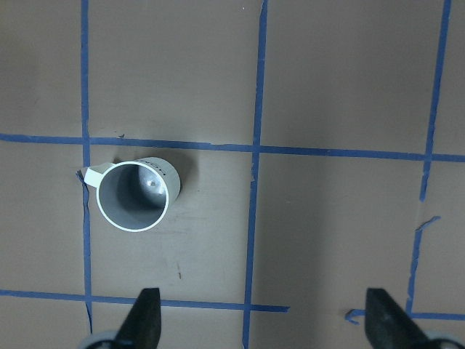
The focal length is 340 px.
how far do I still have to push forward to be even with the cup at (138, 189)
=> 32.5 cm
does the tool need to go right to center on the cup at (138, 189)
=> no
